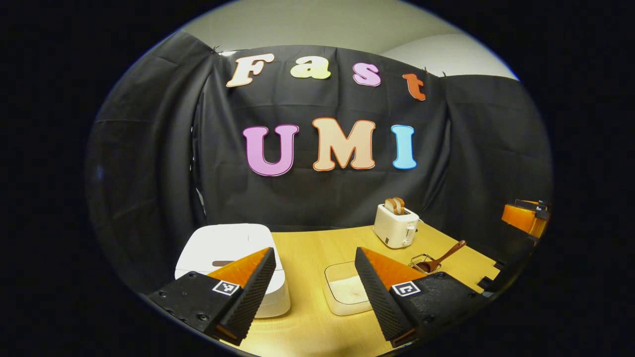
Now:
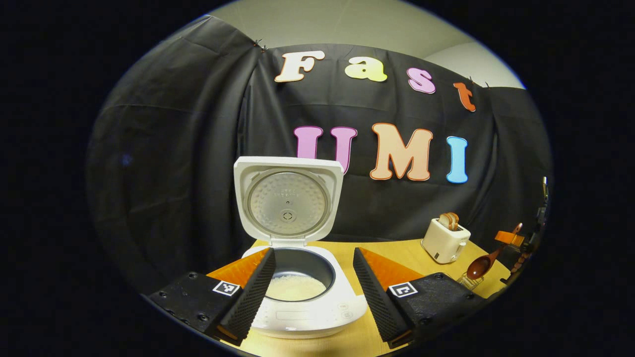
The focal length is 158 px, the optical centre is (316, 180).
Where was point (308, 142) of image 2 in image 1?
[255, 141]
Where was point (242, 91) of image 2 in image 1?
[197, 98]
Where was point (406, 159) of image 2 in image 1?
[348, 149]
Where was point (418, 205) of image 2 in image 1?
[366, 192]
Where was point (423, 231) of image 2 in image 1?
[373, 217]
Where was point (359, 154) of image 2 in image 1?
[303, 149]
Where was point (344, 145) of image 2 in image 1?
[287, 141]
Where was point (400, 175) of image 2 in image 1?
[343, 165]
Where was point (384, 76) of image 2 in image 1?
[327, 73]
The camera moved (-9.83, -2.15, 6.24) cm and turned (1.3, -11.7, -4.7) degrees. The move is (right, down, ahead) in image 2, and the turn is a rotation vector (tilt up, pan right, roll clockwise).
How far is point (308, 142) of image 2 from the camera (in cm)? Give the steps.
In image 1: (255, 141)
Lens distortion: too large to triangulate
Estimated depth ≈ 73.1 cm
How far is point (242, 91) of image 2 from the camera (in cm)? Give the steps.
In image 1: (197, 98)
Lens distortion: too large to triangulate
Estimated depth ≈ 63.1 cm
